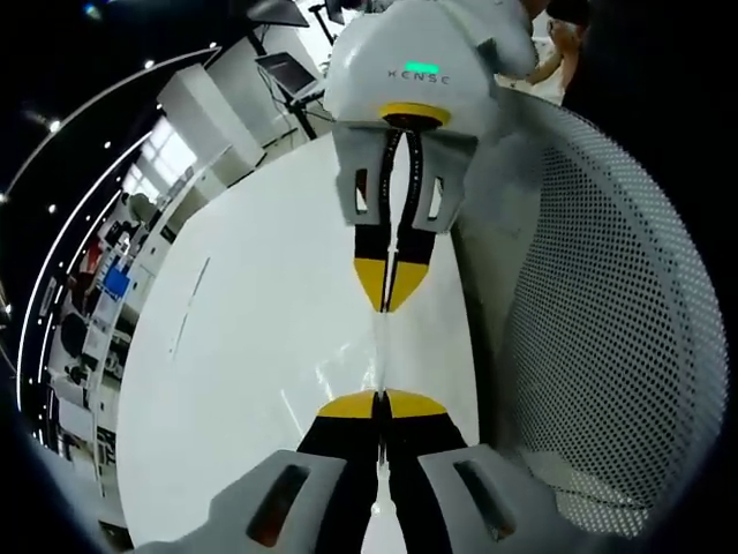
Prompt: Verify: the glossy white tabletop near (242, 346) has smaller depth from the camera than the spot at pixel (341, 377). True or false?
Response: False

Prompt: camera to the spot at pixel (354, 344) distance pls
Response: Approximately 25.2 cm

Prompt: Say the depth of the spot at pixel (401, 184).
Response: Approximately 37.5 cm

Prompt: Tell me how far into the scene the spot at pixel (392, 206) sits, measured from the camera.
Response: Approximately 35.3 cm

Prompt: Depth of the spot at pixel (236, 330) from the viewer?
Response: Approximately 34.1 cm

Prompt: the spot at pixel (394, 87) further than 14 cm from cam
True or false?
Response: False

